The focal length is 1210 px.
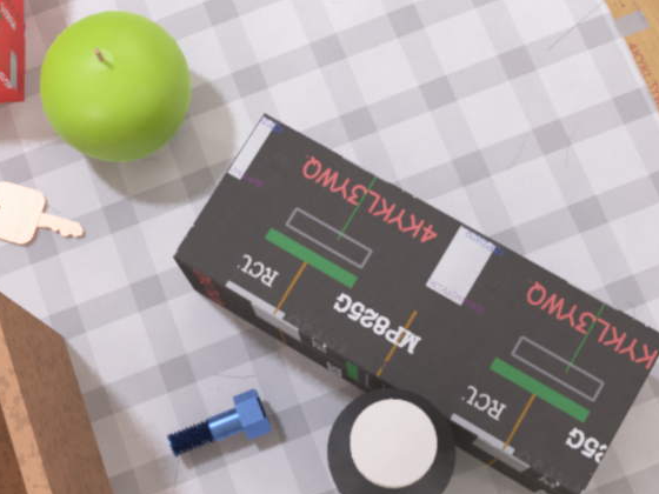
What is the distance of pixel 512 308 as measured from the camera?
50.3 centimetres

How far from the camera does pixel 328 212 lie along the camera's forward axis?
0.516 meters

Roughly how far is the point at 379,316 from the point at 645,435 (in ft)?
0.480

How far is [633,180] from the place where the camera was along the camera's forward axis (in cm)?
58.8

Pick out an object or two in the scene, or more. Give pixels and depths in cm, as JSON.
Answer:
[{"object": "bolt", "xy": [224, 425], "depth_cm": 55.0}, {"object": "key", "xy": [21, 215], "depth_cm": 59.0}, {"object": "bottle", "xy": [391, 454], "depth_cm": 42.1}]

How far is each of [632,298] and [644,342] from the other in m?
0.079

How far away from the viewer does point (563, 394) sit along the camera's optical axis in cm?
49.4

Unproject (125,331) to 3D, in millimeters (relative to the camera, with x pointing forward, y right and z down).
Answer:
(577, -98, 41)

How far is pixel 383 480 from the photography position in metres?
0.419

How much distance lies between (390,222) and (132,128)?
128mm

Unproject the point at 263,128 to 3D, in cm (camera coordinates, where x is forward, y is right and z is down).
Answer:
(52.6, -2.9, -5.2)

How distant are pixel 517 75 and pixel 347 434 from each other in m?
0.235

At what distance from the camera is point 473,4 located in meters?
0.613

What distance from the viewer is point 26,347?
488mm

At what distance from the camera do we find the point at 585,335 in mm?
499
